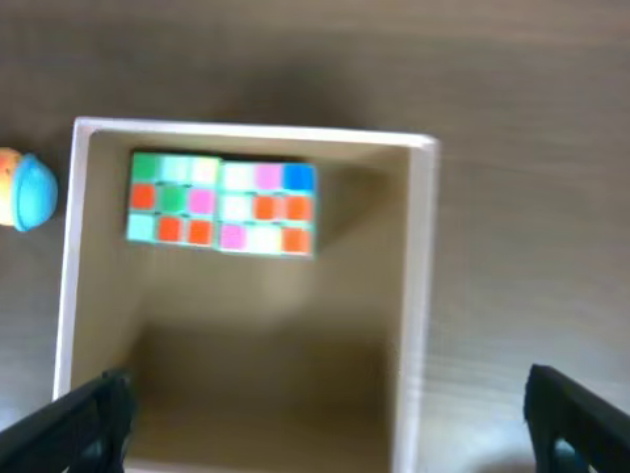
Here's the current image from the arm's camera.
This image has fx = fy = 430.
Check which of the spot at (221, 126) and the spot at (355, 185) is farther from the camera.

It's the spot at (355, 185).

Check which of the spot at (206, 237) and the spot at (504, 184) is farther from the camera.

It's the spot at (504, 184).

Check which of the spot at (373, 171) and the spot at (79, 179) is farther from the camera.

It's the spot at (373, 171).

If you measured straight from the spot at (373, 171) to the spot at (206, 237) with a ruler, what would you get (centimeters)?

I'd say 12.7cm.

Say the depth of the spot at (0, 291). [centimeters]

Estimated at 33.6cm.

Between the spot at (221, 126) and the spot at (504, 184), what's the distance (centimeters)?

It's about 20.9cm.

